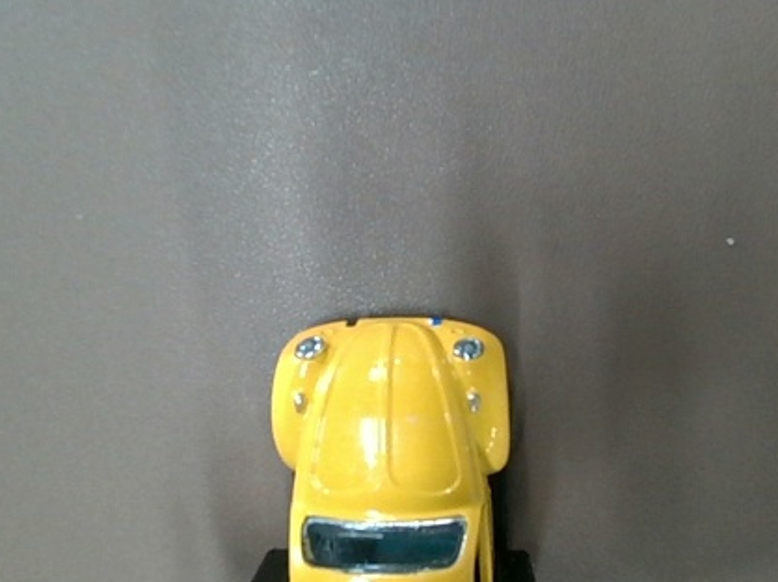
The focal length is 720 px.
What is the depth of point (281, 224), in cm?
15.5
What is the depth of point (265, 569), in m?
0.150
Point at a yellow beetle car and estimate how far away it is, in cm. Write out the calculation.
Position in the image: (388, 406)
Edge pixels: (291, 536), (492, 536)
Size in the image = 492 - 291 = 201 px
Real size ≈ 3.7 cm
Distance = focal length * real size / size in the image = 720 * 3.7 / 201 = 13.3 cm
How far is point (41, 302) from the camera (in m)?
0.160
